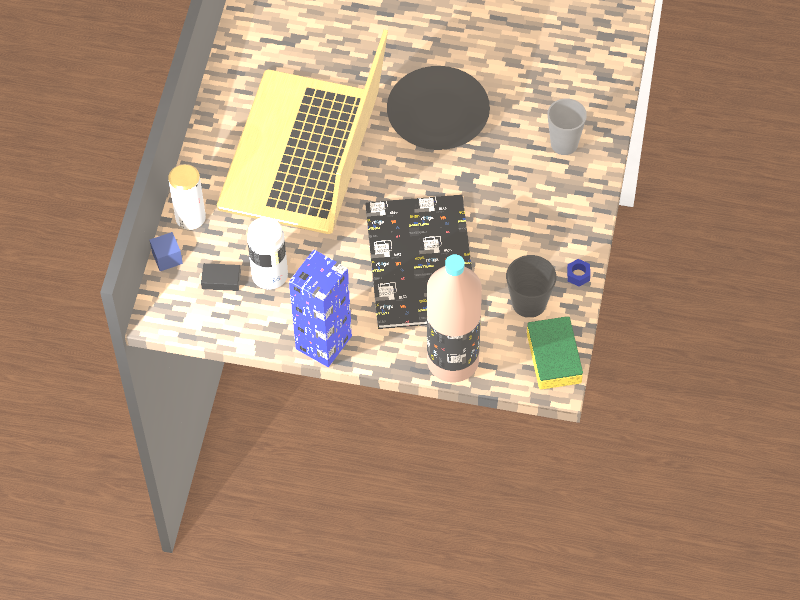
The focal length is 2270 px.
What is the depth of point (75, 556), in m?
4.599
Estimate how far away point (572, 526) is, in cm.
462.1
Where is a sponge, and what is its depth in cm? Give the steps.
Position in the image: (554, 352)
Opposite edges: (547, 319), (562, 385)
Apparent span = √((562 − 547)² + (385 − 319)²) = 68 px
Actual span ≈ 11.9 cm
Distance = focal length × actual span ÷ apparent span = 2270 × 11.9 ÷ 68 = 397.2 cm
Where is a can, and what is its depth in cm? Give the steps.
Position in the image: (187, 196)
Opposite edges: (172, 199), (202, 194)
Apparent span = √((202 − 172)² + (199 − 194)²) = 30 px
Actual span ≈ 5.3 cm
Distance = focal length × actual span ÷ apparent span = 2270 × 5.3 ÷ 30 = 401.0 cm
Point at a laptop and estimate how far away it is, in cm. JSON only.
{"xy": [300, 148], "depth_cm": 404.4}
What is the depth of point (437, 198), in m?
3.986
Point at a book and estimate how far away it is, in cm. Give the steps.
Position in the image: (412, 252)
Opposite edges: (372, 266), (469, 256)
Apparent span = √((469 − 372)² + (266 − 256)²) = 98 px
Actual span ≈ 16.7 cm
Distance = focal length × actual span ÷ apparent span = 2270 × 16.7 ÷ 98 = 386.8 cm
